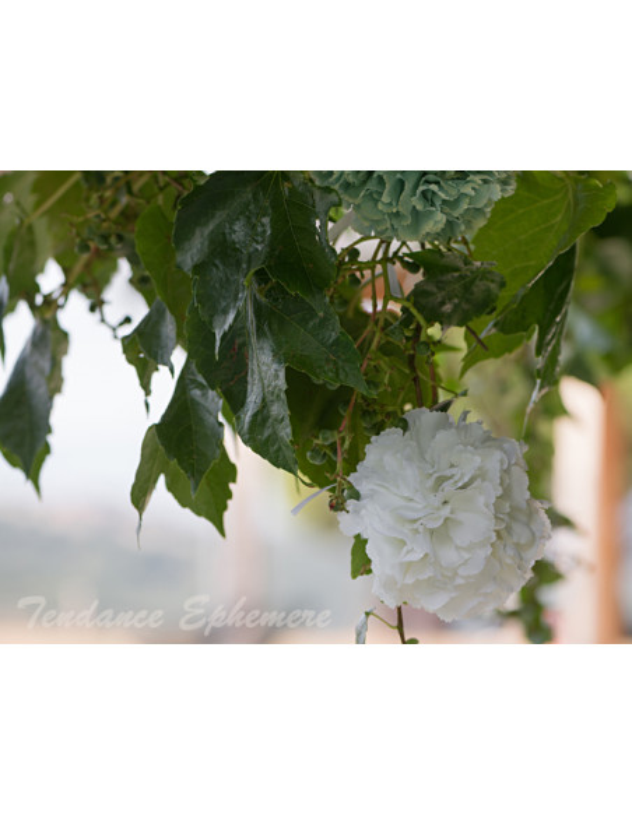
Width-wise, the white flower ball comes in at 3.5 inches.
A ruler laid along the gray-green flower cluster at column 418, row 200 would read about 3.4 inches.
